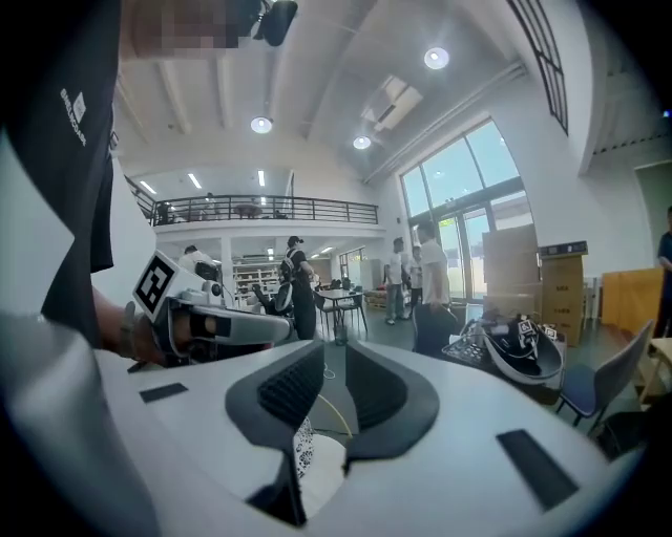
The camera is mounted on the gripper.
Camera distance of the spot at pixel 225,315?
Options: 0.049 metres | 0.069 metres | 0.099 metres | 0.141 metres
0.141 metres
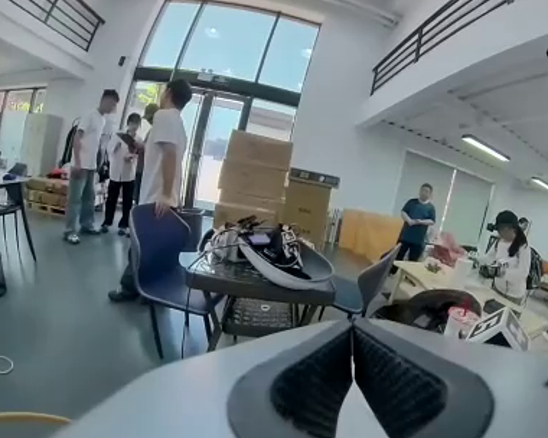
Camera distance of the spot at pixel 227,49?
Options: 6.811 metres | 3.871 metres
3.871 metres
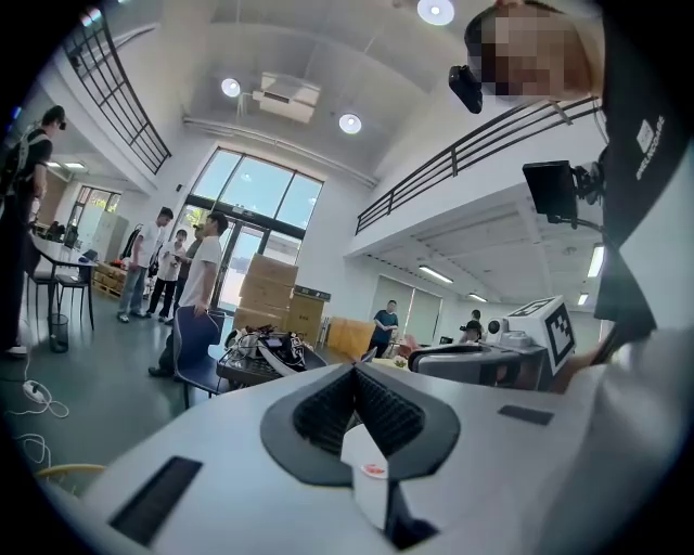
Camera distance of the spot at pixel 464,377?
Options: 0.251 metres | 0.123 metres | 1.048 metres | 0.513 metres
0.123 metres
